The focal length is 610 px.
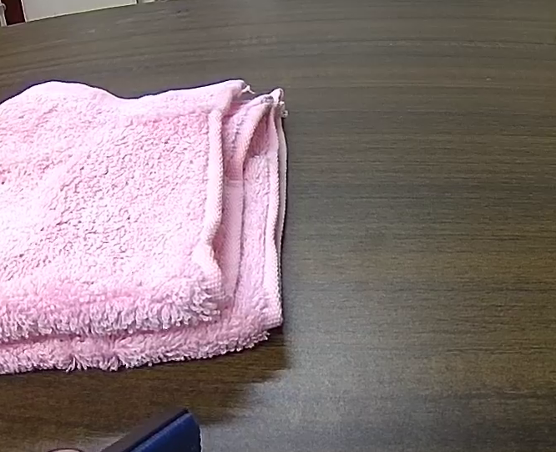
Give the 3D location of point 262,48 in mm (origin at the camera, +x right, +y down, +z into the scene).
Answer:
(-13, -118, 404)

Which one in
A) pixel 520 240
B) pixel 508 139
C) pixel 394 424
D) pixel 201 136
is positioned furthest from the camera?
pixel 508 139

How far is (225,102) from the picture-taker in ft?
0.852

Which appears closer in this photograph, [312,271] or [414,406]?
[414,406]

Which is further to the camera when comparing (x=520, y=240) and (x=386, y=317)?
(x=520, y=240)

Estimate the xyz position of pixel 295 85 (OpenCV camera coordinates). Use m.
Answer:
(0.008, -0.078, 0.342)

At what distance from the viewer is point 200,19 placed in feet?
1.586

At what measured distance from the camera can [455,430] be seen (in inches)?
5.76

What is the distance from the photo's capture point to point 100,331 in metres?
0.171

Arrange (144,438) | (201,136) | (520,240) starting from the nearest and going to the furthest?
(144,438)
(520,240)
(201,136)

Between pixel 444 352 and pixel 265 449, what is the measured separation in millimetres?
58

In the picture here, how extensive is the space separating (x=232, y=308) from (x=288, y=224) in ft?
0.205

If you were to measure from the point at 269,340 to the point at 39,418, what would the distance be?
0.074 meters

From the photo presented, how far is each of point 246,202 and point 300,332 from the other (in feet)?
0.200

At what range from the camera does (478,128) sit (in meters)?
0.279

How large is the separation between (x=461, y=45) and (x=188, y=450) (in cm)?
32.9

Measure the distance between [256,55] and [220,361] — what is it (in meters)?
0.261

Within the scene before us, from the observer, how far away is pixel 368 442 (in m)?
0.148

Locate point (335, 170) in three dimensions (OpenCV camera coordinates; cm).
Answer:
(2.4, -2.4, 26.1)

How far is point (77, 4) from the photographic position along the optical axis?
5.073ft

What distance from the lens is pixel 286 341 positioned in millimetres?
182

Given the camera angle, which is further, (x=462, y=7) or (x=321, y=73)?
(x=462, y=7)

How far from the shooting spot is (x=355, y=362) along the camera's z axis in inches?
6.75
